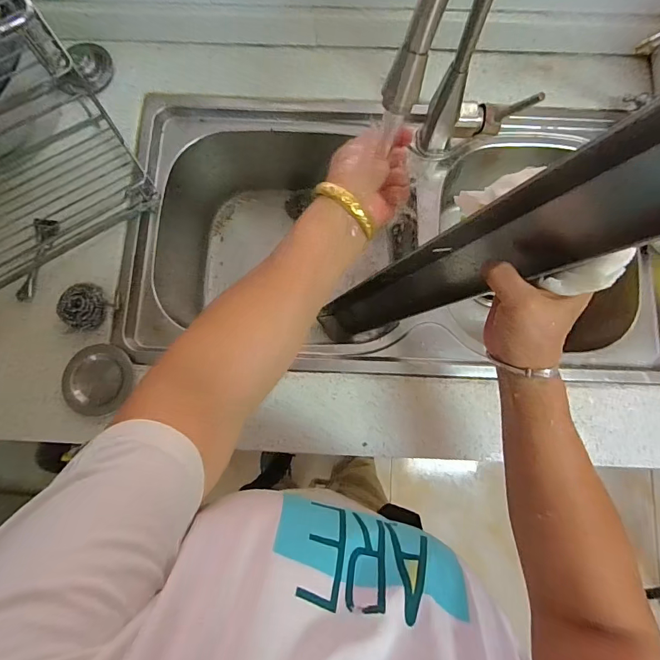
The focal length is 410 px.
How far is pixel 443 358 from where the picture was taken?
53.5cm

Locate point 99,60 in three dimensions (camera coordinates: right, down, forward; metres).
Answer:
(-0.334, -0.392, 0.583)

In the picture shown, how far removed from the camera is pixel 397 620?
0.742 feet

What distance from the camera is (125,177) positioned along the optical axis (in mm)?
569

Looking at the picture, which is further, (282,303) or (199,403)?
(282,303)

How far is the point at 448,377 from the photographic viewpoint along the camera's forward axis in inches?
20.23

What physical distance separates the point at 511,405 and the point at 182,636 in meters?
0.267

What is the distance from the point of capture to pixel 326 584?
23.8cm

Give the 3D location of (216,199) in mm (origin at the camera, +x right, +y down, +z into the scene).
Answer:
(-201, -234, 721)

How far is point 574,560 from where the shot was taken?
292 millimetres

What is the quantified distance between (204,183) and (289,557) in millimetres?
598

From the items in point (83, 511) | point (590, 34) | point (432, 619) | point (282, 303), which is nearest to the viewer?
point (83, 511)

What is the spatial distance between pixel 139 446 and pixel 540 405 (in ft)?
0.910

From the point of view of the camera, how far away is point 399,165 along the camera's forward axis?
1.192 feet

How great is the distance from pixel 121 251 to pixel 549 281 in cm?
52.5

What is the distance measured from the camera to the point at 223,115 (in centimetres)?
61.5

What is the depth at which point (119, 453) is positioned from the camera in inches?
9.06

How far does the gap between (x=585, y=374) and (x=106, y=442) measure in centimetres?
53.2

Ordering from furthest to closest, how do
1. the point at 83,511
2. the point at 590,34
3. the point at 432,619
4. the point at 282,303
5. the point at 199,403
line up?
1. the point at 590,34
2. the point at 282,303
3. the point at 199,403
4. the point at 432,619
5. the point at 83,511

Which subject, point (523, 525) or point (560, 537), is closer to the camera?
point (560, 537)

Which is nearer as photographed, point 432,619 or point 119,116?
point 432,619

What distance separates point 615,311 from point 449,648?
545 mm

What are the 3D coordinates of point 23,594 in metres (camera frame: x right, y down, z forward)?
(-0.119, 0.103, 0.166)
